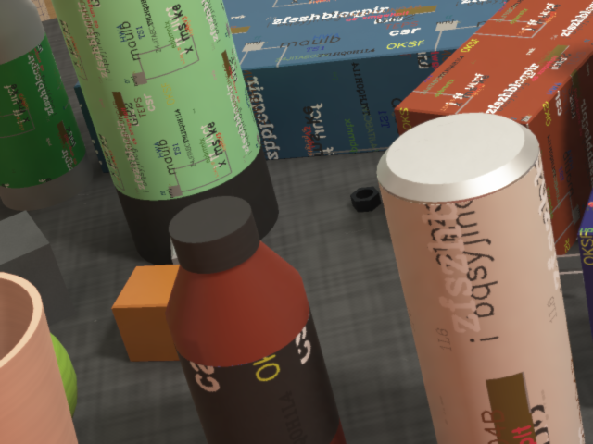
In camera coordinates, the can near <482, 280> has a depth of 44.2 cm.
From the lens, the bottle near <246, 333> is about 48.2 cm away.
The nut near <365, 199> appears at a camera distance of 68.4 cm.
